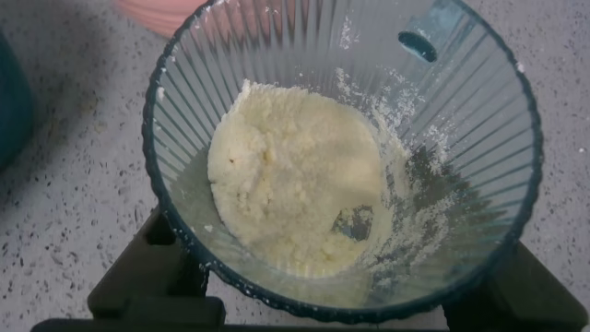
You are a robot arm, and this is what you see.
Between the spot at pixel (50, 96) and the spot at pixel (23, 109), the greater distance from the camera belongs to the spot at pixel (50, 96).
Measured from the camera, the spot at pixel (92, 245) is 0.170 m away.
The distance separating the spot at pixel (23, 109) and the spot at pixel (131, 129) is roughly 0.053 m.
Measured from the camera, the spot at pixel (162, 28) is 0.166 m away.
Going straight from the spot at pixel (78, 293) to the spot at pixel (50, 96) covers 0.126 m.
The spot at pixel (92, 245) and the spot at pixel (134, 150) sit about 0.060 m from each other.
